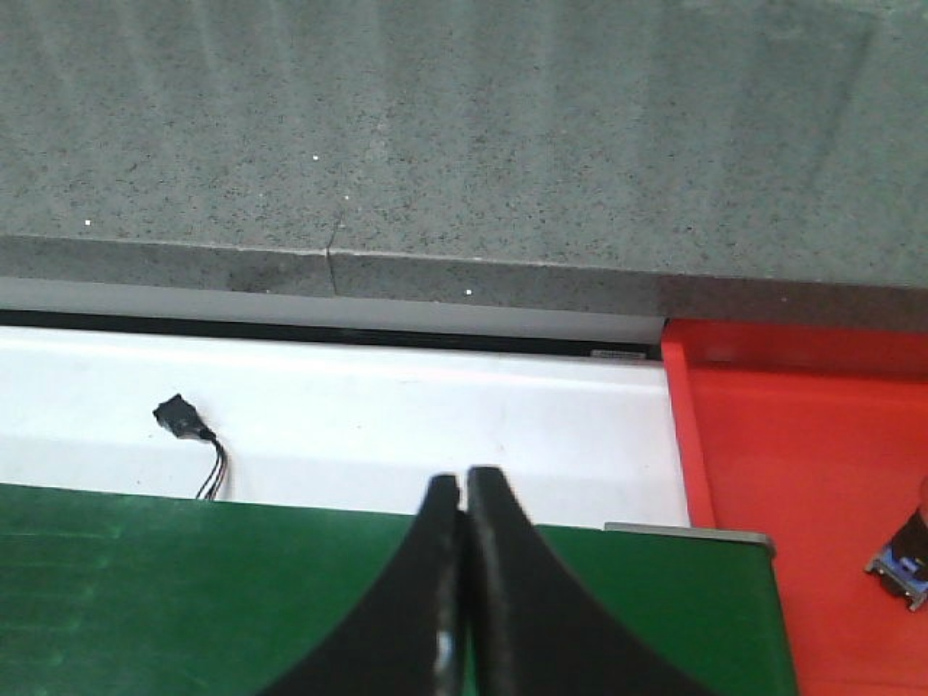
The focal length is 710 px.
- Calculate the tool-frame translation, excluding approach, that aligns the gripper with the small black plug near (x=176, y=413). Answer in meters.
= left: 0.189 / down: 0.145
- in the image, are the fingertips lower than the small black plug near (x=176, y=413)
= yes
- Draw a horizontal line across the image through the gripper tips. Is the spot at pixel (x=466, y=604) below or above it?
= below
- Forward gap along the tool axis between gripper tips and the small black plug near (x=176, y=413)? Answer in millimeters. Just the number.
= 327
